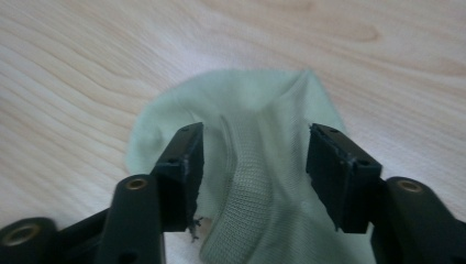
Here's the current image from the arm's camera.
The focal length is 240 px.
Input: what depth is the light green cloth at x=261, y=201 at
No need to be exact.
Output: 0.11m
